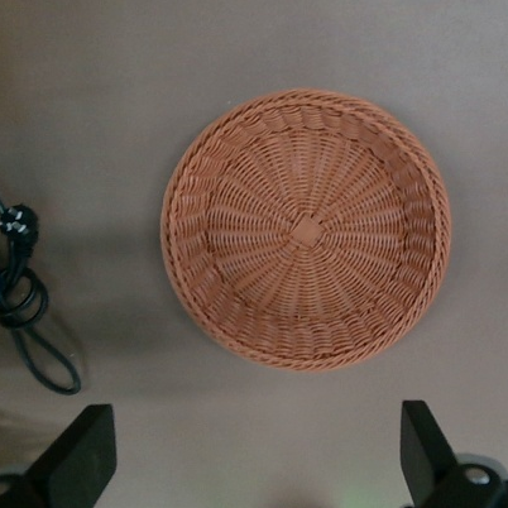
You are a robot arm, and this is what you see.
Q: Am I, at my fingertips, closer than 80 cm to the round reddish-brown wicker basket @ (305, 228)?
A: yes
